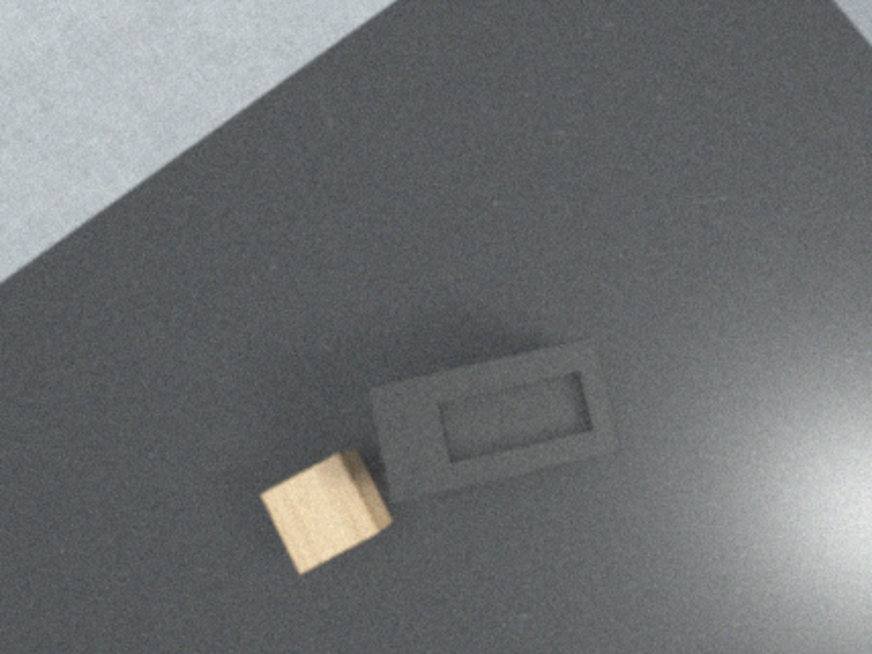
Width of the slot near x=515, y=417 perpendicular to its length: 1.9 cm
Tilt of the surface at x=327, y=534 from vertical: 90°
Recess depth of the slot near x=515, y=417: 0.5 cm
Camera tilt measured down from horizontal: 81°
